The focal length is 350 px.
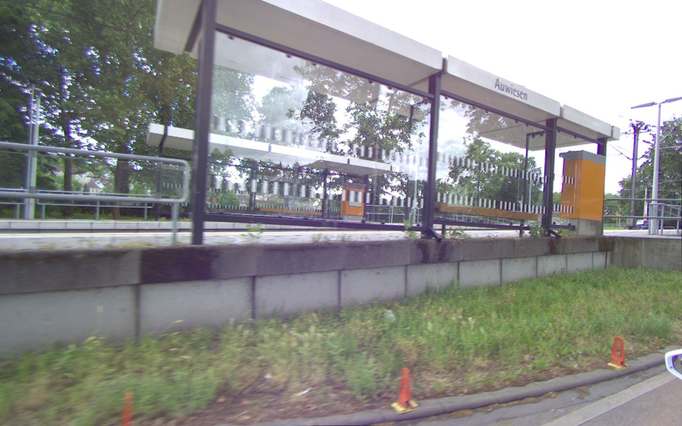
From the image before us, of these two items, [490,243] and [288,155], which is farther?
[288,155]

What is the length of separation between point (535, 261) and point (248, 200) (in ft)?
37.3

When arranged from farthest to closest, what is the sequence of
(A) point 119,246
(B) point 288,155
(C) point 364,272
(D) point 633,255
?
(B) point 288,155 → (D) point 633,255 → (C) point 364,272 → (A) point 119,246

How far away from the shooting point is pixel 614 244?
8.58 m

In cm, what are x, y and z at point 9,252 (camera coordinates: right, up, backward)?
(-283, -30, -296)

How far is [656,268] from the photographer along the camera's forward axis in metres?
7.71

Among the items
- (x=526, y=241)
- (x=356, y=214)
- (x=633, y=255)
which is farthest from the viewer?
(x=356, y=214)

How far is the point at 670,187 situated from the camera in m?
63.8

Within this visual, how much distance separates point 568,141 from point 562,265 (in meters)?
3.88

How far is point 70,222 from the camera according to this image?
1023 cm

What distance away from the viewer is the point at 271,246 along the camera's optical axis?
416cm

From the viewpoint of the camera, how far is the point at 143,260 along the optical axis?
3.51m

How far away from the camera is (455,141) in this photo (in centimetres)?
3546

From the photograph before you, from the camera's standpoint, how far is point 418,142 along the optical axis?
34.4 m

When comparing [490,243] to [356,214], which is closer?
[490,243]

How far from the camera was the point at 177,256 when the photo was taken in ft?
11.9

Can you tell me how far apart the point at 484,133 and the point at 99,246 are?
9184 millimetres

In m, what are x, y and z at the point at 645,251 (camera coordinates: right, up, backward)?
(7.50, -0.86, -8.70)

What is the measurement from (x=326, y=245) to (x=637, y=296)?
514 cm

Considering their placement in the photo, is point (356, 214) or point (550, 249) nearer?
point (550, 249)

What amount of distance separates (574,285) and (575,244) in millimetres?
2173

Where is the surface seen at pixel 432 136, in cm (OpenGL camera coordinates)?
(144, 123, -568)

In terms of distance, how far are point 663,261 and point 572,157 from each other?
3.48 meters
